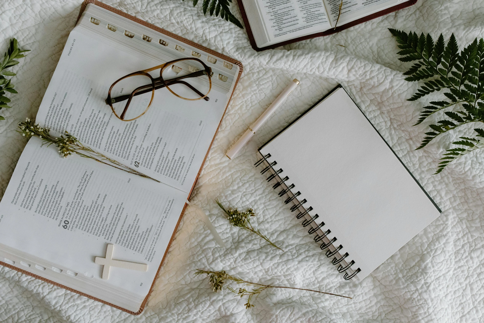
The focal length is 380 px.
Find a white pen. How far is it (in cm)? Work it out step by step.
Position in the image: (261, 120)
Endpoints: (228, 157), (297, 80)
Apparent size = sqrt((297 - 228)^2 + (157 - 80)^2) = 103 px
Actual size ≈ 13.5 cm
Depth = focal length * actual size / apparent size = 380 * 13.5 / 103 = 49.8 cm
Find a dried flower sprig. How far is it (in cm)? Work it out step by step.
Position in the image: (243, 292)
Endpoints: (193, 275), (350, 298)
Apparent size = sqrt((350 - 193)^2 + (298 - 275)^2) = 159 px
Actual size ≈ 20.5 cm
Depth = focal length * actual size / apparent size = 380 * 20.5 / 159 = 49.0 cm
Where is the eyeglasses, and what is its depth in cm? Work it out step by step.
Position in the image: (166, 79)
Endpoints: (106, 102), (211, 71)
Apparent size = sqrt((211 - 106)^2 + (102 - 71)^2) = 109 px
Actual size ≈ 13.5 cm
Depth = focal length * actual size / apparent size = 380 * 13.5 / 109 = 47.1 cm
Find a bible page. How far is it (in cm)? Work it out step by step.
Position in the image: (167, 114)
Endpoints: (64, 51), (207, 148)
Apparent size = sqrt((207 - 64)^2 + (148 - 51)^2) = 173 px
Actual size ≈ 21.6 cm
Depth = focal length * actual size / apparent size = 380 * 21.6 / 173 = 47.4 cm
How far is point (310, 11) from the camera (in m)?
0.483
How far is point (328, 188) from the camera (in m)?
0.498
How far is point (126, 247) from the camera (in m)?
0.481
